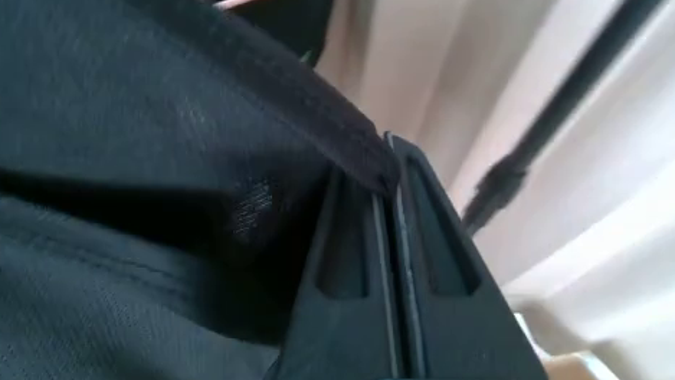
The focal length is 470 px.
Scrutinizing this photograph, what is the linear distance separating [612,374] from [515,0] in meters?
1.039

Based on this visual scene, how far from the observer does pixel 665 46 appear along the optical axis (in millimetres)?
517

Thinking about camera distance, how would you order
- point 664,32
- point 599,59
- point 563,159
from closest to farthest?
point 599,59, point 664,32, point 563,159

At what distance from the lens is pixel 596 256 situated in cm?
84.1

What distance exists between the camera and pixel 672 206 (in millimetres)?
667

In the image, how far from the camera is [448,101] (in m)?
0.740

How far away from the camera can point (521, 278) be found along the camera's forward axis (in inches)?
38.14

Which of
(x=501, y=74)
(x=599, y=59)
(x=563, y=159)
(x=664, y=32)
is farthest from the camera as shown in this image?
(x=563, y=159)

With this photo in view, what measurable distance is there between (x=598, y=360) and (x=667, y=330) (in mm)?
308

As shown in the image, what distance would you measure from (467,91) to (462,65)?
40mm

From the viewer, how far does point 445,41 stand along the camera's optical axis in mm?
676

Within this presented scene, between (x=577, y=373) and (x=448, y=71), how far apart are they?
87.3 cm

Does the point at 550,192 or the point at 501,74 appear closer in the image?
the point at 501,74

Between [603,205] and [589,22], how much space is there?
1.036ft

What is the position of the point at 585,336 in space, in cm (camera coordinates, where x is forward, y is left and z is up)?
(100.0, -53.4, -31.5)

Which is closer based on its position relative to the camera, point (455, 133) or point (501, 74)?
point (501, 74)

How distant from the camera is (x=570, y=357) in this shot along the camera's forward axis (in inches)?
44.50

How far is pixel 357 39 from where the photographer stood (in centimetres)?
69.4

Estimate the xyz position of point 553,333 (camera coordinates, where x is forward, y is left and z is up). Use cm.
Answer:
(108.6, -50.4, -33.4)

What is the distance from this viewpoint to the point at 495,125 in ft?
2.221

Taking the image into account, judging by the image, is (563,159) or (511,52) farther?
(563,159)

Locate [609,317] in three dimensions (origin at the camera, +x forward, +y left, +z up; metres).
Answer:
(0.905, -0.532, -0.249)

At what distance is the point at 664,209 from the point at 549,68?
0.307 meters
